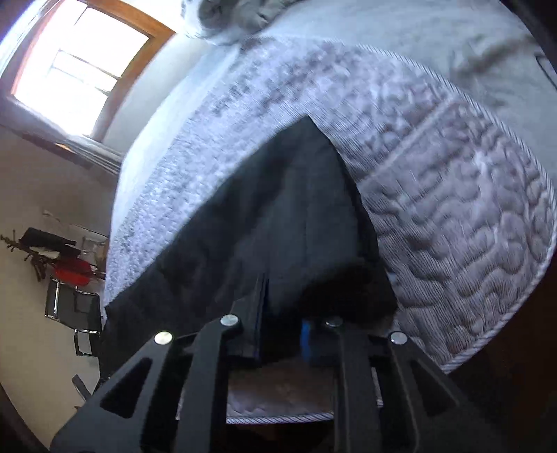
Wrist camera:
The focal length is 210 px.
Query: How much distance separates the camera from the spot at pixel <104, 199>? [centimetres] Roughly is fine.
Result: 198
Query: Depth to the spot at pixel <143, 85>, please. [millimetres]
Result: 1339
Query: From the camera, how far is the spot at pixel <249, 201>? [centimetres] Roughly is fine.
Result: 23
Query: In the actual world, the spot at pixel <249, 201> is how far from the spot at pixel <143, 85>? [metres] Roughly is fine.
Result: 2.12
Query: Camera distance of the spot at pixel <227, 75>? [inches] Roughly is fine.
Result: 22
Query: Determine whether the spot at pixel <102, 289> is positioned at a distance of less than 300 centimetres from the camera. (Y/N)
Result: Y
